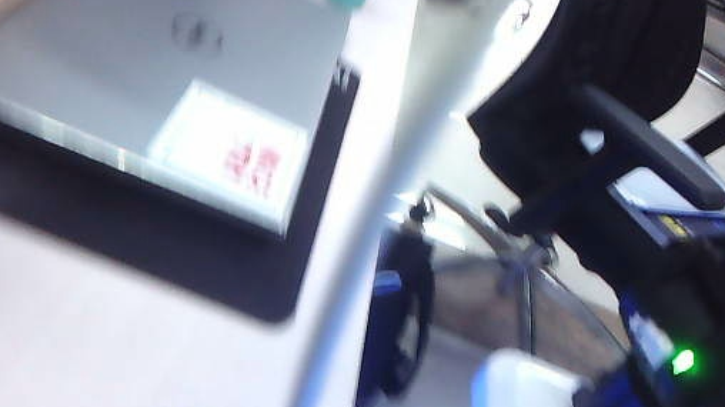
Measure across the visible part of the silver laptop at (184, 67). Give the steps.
True size: about 22.5 cm
Opposite edges: (24, 3), (317, 121)
Apparent size = sqrt((317 - 24)^2 + (121 - 3)^2) = 316 px
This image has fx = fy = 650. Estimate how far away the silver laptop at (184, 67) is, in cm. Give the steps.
Depth = focal length * true size / apparent size = 650 * 22.5 / 316 = 46.3 cm
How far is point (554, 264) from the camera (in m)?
1.594
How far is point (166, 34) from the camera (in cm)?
50.4
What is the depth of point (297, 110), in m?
0.503
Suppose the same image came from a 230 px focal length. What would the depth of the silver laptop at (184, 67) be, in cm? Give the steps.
Depth = focal length * true size / apparent size = 230 * 22.5 / 316 = 16.4 cm
